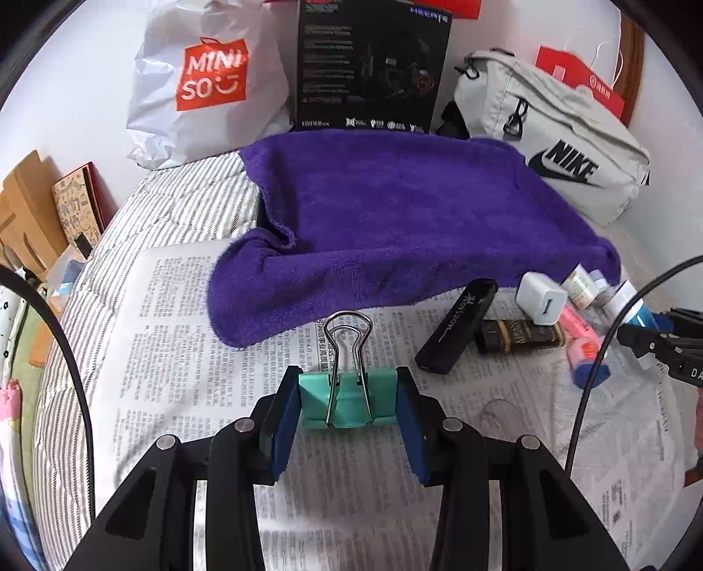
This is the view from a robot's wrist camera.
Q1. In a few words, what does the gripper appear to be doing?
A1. Gripping a binder clip

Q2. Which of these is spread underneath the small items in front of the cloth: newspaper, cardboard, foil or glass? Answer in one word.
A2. Newspaper

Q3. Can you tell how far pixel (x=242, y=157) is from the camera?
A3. About 0.228 m

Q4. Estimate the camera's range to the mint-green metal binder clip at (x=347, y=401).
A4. About 0.107 m

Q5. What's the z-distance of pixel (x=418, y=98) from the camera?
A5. About 0.304 m

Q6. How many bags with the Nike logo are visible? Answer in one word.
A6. One

